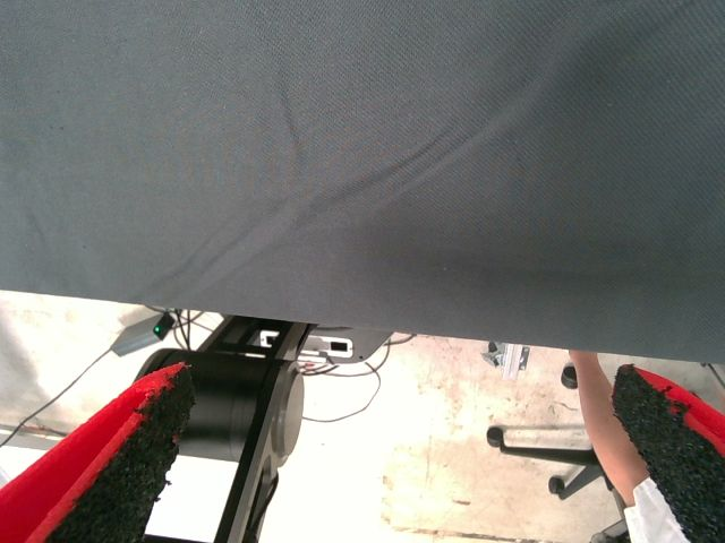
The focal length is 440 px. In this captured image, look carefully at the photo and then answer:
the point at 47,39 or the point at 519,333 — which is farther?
the point at 519,333

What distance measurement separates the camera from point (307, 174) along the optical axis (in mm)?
160

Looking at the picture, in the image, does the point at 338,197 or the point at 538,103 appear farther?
the point at 338,197

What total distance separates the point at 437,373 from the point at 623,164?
52.37 inches

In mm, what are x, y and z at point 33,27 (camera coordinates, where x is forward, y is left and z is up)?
(139, 106, 81)

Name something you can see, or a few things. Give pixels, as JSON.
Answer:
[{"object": "person", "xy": [600, 424]}]

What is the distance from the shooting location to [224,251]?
0.183 metres

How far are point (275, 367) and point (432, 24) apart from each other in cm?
43.8

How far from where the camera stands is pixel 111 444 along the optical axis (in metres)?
0.068

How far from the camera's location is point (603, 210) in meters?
0.156

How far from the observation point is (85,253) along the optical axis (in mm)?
191

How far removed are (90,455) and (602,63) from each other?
15.9 centimetres

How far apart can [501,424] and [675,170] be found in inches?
60.57

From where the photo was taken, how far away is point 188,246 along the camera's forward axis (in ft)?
0.601

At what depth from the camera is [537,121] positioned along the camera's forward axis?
0.461 feet

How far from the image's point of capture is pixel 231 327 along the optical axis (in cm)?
65.2

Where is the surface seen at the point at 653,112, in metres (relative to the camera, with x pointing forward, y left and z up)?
(0.135, -0.090, 0.053)
